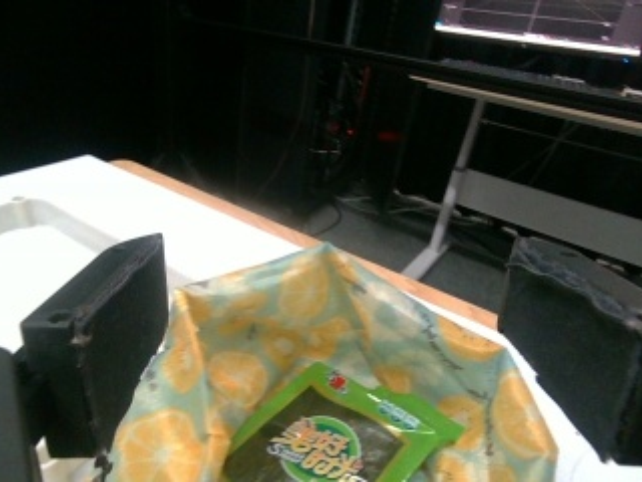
How much farther away does point (297,221) sit than point (87,300) (centimeters)?
180.6 centimetres

Which of the green snack packet @ (332,434) or point (486,244) is the shorter distance from the camera?
The green snack packet @ (332,434)

Which sits in front relative to the camera, point (235,342) or point (229,280)?
Point (229,280)

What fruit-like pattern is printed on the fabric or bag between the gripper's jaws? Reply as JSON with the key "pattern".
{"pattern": "orange slices"}

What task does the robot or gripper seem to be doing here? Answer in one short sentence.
It seems to be handling a patterned bag with a snack packet in or on it.

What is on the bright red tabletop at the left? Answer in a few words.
The tabletop is white, not red; a pale tray-like frame is on it.

